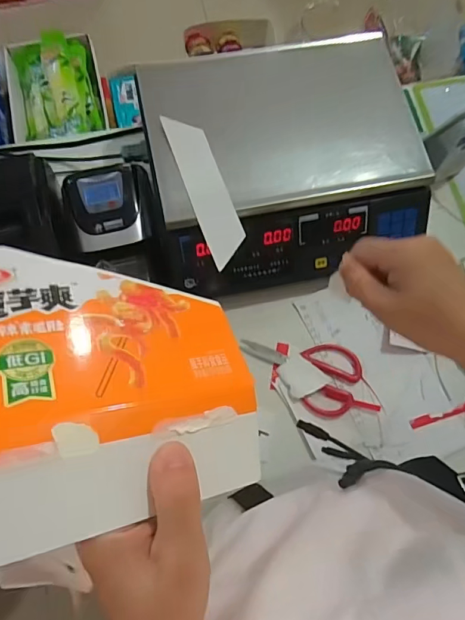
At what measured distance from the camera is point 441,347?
28.1cm

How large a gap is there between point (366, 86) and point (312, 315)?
0.310 meters

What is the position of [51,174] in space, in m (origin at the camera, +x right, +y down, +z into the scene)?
(-0.252, -0.188, 0.597)

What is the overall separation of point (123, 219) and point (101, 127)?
29.1 centimetres

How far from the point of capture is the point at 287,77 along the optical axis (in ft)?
1.915

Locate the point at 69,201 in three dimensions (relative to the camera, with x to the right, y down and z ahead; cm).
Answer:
(-21.7, -14.4, 57.1)

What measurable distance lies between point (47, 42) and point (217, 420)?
2.695ft

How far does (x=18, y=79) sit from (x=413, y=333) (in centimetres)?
84.0

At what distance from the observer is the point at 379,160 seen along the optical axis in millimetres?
552

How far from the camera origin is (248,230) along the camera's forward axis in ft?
1.788

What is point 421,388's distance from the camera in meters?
0.575

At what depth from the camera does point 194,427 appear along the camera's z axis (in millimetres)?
228

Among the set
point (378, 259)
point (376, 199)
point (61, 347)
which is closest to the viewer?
point (61, 347)

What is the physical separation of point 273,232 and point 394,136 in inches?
7.82

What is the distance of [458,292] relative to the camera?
10.73 inches

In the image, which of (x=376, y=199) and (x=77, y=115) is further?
(x=77, y=115)

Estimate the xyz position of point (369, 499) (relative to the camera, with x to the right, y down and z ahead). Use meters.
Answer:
(0.109, 0.151, 0.343)

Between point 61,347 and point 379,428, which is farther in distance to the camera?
point 379,428

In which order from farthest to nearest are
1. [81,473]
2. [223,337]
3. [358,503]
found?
1. [358,503]
2. [223,337]
3. [81,473]

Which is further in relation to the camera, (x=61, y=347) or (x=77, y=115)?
(x=77, y=115)

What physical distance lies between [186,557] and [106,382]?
0.301ft

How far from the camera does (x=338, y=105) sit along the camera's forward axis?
57.6cm

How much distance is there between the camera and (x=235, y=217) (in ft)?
1.653
